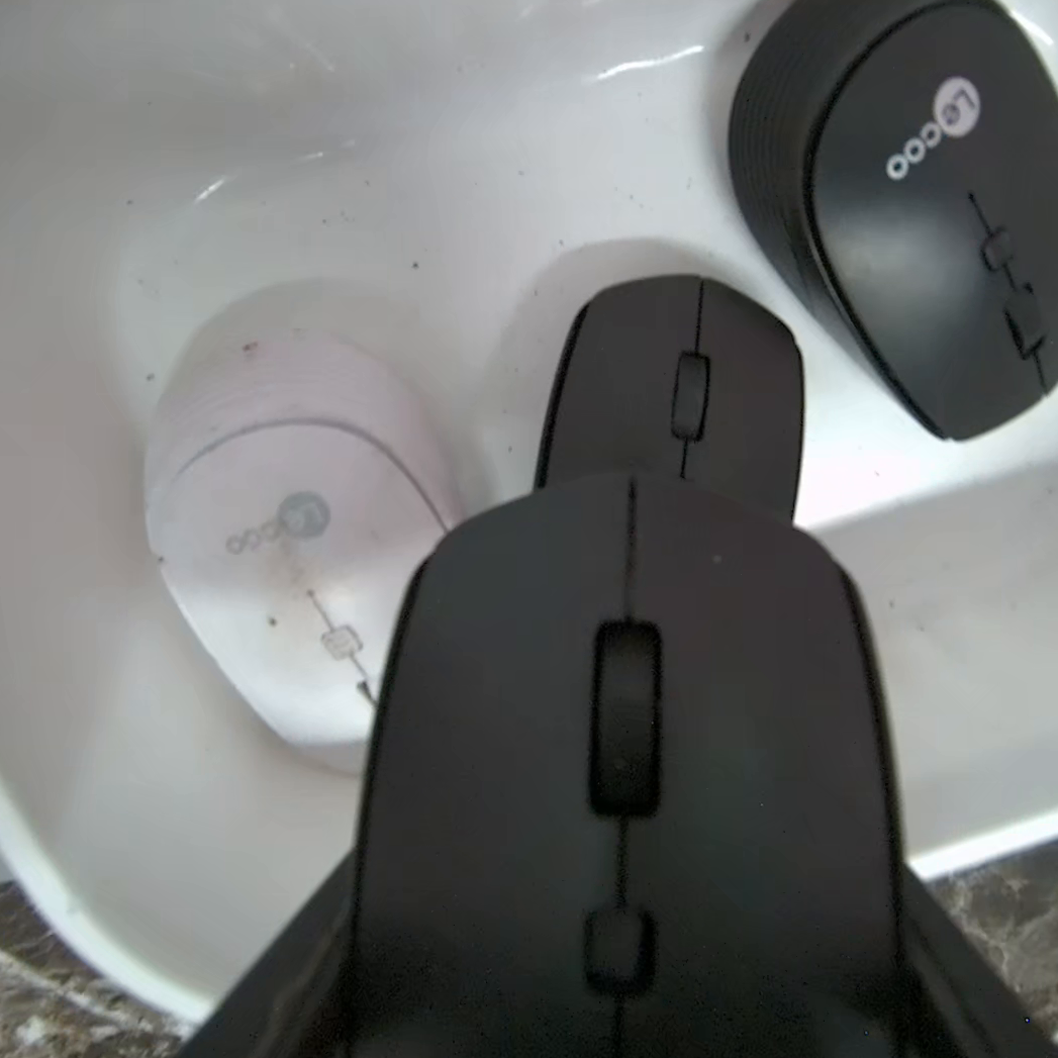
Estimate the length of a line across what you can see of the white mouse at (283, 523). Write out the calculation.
True size ≈ 6.6 cm
Opposite edges: (225, 674), (352, 347)
Size in pixels = √((352 − 225)² + (674 − 347)²) = 351 px
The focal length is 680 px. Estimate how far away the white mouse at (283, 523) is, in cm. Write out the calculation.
Distance = focal length × true size / size in pixels = 680 × 6.6 / 351 = 12.8 cm
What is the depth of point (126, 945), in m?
0.11
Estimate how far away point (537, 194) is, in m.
0.14
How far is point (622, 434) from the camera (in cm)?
14.1
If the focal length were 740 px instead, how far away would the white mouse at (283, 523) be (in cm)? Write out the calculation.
Distance = focal length × true size / size in pixels = 740 × 6.6 / 351 = 13.9 cm
